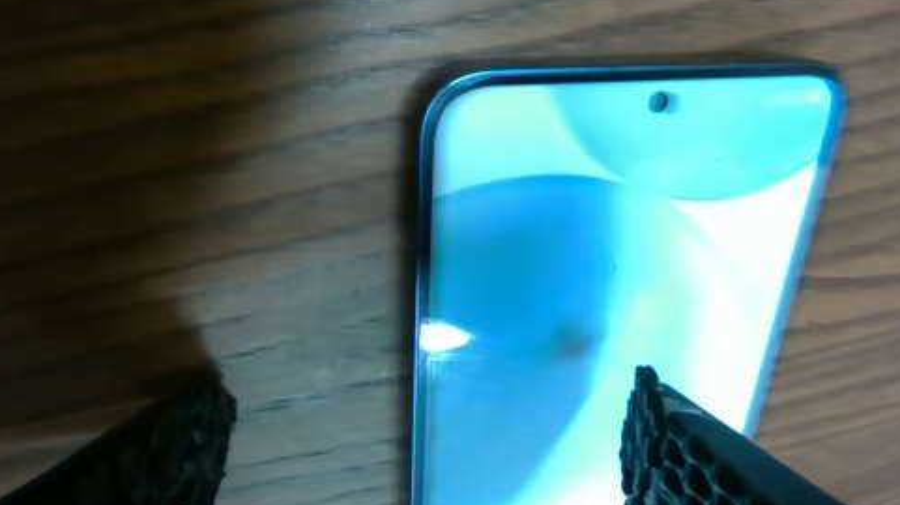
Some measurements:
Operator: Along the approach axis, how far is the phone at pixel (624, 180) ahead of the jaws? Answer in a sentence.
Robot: The phone at pixel (624, 180) lies ahead of the gripper tips, along the gripper axis, by 1.7 cm.
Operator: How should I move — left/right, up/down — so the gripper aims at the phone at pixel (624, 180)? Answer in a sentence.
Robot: In the wrist camera view, aligning the jaws with the phone at pixel (624, 180) takes a move of 3.1 cm right and 3.2 cm up.
